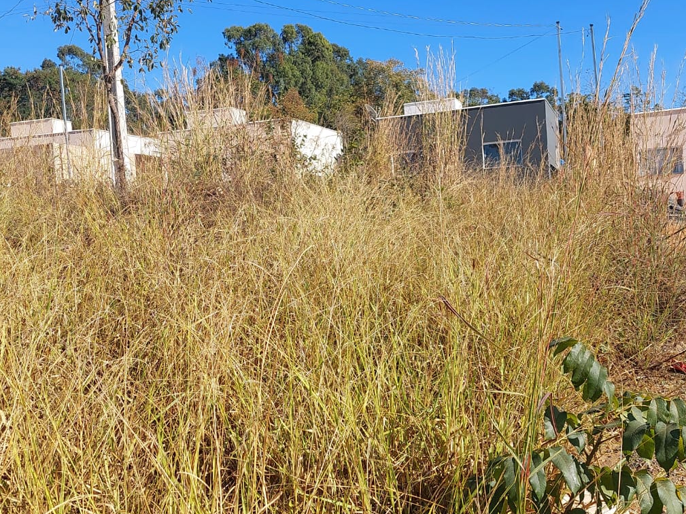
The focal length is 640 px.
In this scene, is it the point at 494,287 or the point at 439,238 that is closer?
the point at 494,287

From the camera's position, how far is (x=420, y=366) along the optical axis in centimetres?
178

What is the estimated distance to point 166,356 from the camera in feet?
5.82

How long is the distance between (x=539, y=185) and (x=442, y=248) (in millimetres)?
2645

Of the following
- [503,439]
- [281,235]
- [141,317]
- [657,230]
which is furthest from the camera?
[657,230]

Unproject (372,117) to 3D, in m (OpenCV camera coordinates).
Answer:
(0.37, -1.74, 7.95)

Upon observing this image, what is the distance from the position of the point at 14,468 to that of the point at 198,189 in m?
3.05

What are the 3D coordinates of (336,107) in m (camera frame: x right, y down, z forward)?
(-0.29, -7.21, 30.89)

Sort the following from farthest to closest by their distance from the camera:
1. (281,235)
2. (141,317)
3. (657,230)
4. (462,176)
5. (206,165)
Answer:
1. (462,176)
2. (206,165)
3. (657,230)
4. (281,235)
5. (141,317)

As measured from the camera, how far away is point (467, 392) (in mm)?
1648

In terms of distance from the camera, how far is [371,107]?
8.12 meters

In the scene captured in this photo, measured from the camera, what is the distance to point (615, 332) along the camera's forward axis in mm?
2939

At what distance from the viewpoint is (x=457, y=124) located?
6.48 m

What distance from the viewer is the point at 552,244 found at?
7.41 feet

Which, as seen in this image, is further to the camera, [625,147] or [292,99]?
[292,99]

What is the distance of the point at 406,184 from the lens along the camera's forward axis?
551 centimetres

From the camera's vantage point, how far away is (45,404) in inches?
58.4

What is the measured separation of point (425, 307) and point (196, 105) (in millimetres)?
3954

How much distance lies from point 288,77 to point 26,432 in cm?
4227

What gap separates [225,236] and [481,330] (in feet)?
4.01

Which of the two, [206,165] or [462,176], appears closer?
[206,165]

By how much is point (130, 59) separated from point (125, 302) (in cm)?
541

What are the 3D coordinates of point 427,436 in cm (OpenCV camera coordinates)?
(20, 41, 146)
